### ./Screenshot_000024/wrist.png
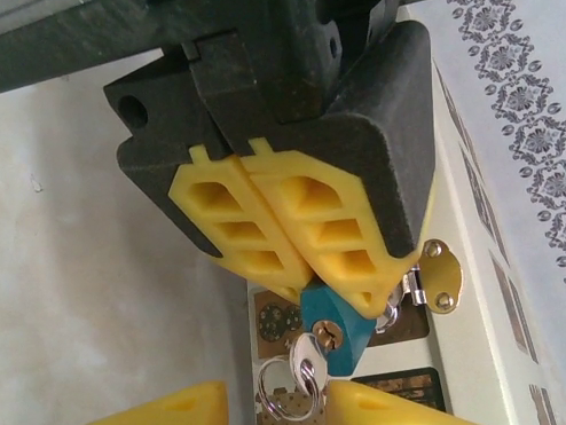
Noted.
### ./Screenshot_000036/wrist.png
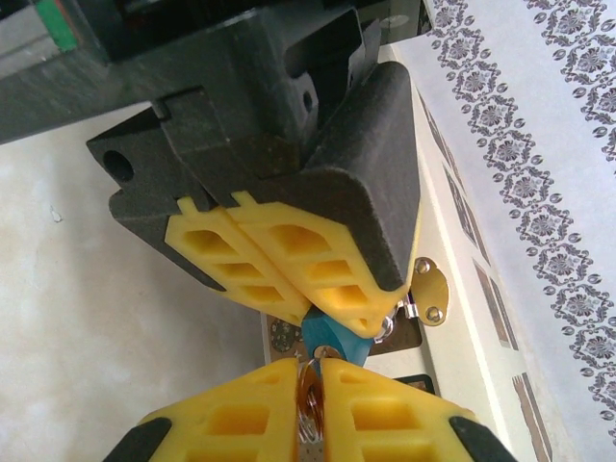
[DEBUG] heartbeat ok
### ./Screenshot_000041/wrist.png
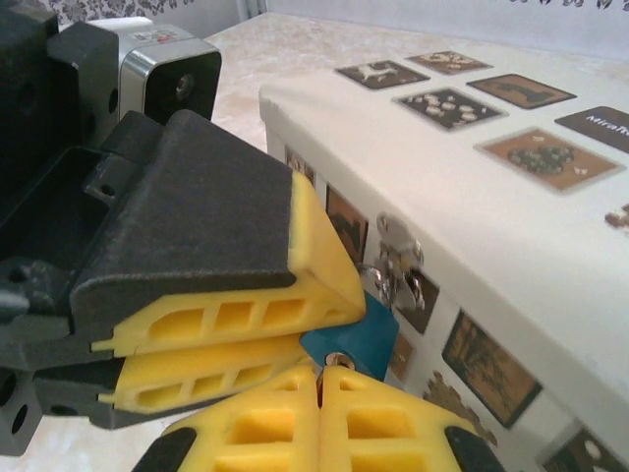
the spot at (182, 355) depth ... 3.6 inches
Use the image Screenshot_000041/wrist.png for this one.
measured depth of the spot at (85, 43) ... 3.2 inches
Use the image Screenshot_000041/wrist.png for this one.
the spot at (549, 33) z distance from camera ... 18.2 inches
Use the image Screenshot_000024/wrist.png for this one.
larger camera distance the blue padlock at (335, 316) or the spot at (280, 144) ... the blue padlock at (335, 316)
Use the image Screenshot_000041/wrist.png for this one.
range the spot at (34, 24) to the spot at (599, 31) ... 22.1 inches
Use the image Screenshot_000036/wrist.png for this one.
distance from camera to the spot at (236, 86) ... 1.7 inches
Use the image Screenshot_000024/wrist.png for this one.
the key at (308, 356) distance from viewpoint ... 4.1 inches
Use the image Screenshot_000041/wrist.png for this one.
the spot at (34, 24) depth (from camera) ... 2.7 inches
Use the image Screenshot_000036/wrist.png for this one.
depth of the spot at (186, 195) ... 2.6 inches
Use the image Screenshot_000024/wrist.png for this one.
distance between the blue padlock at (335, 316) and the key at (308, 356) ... 0.5 inches
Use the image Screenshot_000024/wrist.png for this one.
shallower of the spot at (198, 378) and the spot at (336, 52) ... the spot at (336, 52)
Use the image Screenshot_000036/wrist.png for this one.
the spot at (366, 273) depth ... 2.8 inches
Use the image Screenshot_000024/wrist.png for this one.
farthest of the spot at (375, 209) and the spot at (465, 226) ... the spot at (465, 226)
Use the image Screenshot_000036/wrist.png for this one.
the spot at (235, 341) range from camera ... 7.7 inches
